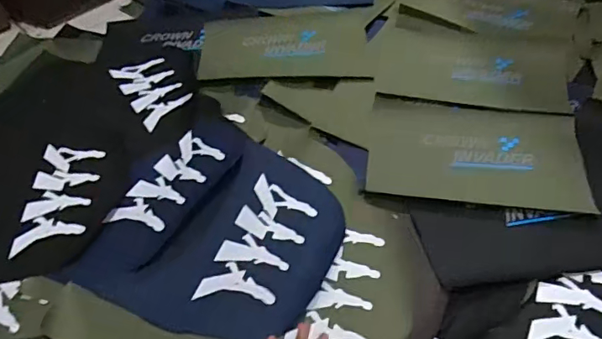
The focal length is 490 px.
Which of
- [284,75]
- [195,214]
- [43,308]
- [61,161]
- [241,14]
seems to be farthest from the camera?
[241,14]

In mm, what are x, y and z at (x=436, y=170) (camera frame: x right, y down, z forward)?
(199, 2, 732)

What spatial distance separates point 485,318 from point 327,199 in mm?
253

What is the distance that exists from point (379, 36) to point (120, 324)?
0.672 m

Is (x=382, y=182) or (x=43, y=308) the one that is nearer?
(x=43, y=308)

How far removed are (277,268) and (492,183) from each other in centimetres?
33.1

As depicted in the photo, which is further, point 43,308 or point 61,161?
point 61,161

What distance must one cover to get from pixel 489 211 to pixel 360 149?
0.681 feet

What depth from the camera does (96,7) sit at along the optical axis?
3.402ft

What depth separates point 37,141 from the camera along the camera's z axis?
789 mm

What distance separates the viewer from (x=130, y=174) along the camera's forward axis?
73.8 cm

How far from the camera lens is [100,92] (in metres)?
0.877

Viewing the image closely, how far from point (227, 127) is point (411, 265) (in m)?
0.357

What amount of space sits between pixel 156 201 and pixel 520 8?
77.9 cm

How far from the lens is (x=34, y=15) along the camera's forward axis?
3.258 feet

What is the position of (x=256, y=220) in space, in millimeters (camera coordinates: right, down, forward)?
(-62, 70, 681)

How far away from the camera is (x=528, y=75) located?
859mm

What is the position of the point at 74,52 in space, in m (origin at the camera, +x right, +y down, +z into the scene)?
(-0.436, -0.225, 0.941)

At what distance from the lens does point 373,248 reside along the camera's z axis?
652 millimetres

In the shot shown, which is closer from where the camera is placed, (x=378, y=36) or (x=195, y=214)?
(x=195, y=214)

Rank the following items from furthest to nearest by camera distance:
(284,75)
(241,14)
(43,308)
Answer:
(241,14) > (284,75) > (43,308)

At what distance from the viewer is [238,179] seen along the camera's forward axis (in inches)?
28.19

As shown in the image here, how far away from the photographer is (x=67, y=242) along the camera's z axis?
67.2cm
